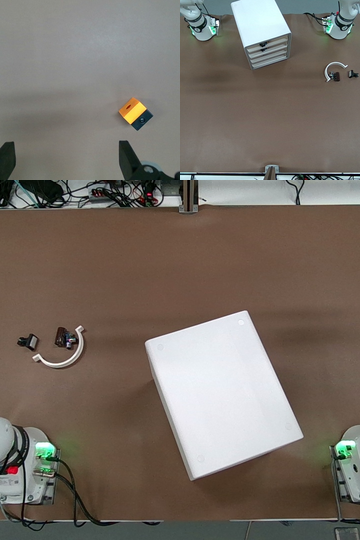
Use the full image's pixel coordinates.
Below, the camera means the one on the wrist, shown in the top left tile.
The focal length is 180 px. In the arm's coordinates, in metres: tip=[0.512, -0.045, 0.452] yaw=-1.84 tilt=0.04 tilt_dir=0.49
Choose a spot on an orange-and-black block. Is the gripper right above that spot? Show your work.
Orange-and-black block: at (134, 112)
Spot straight below the gripper: (78, 85)
Gap right in the image: about 0.177 m
Gap up in the image: about -0.081 m
Image right, in the arm's axes = (cos(yaw), sin(yaw)) = (cos(-1.84), sin(-1.84)) = (-0.266, -0.964)
Image up, in the arm's axes = (-sin(yaw), cos(yaw)) = (0.964, -0.266)
Move = gap right * image right + gap up * image up = 0.177 * (-0.266, -0.964) + (-0.081) * (0.964, -0.266) = (-0.125, -0.149) m
New position = tip + move = (0.512, -0.045) + (-0.125, -0.149) = (0.387, -0.194) m
Distance to move = sqrt((-0.125)^2 + (-0.149)^2) = 0.194 m
Lined up (within 0.02 m)? 0.194 >= 0.02, so no
